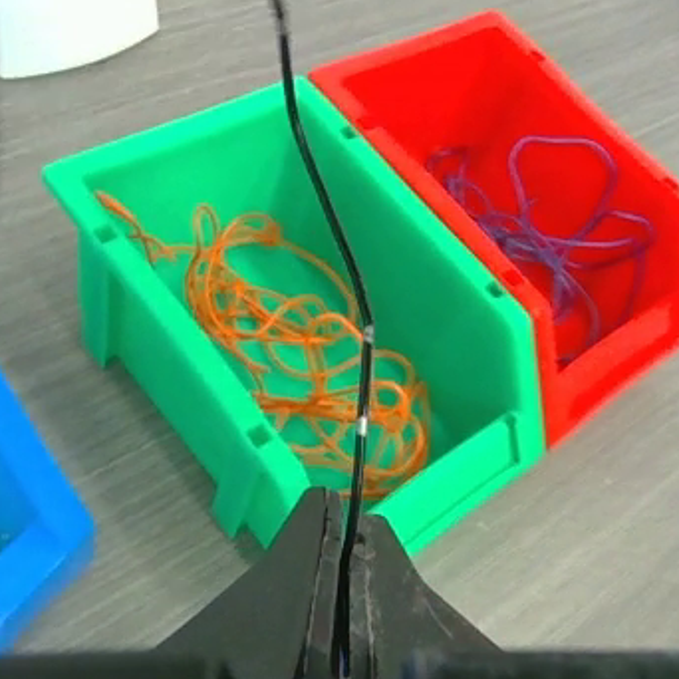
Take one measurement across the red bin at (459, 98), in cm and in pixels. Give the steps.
Physical span ≈ 18.3 cm
Opposite edges: (432, 30), (651, 366)
Span in pixels = sqrt((651 - 432)^2 + (366 - 30)^2) = 401 px
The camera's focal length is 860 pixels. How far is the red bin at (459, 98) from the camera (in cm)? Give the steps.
Distance from the camera = focal length * physical span / span in pixels = 860 * 18.3 / 401 = 39.2 cm
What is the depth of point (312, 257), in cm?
38.1
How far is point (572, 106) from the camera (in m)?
0.40
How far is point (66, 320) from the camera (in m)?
0.36
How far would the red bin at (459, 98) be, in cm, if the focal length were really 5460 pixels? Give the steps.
Distance from the camera = focal length * physical span / span in pixels = 5460 * 18.3 / 401 = 249.2 cm
